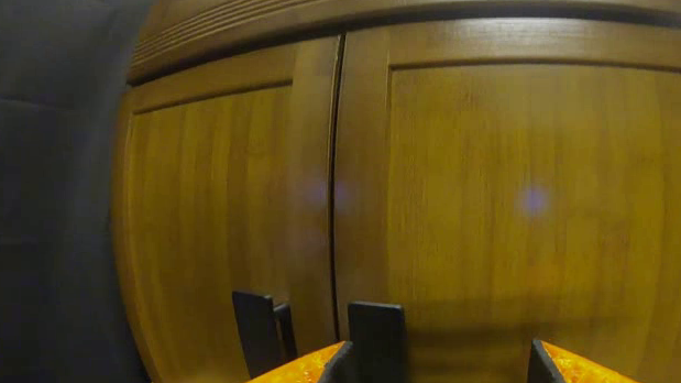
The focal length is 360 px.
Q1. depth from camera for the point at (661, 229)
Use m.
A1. Roughly 0.129 metres.

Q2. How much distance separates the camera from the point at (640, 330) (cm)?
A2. Roughly 13.1 centimetres from the viewpoint.

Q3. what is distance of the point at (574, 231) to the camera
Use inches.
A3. 6.0 inches from the camera.

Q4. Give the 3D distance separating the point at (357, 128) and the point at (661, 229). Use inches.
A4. 7.5 inches or so.

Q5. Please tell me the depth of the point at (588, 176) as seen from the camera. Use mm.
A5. Estimated at 150 millimetres.

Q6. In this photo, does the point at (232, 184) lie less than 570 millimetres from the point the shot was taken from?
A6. yes

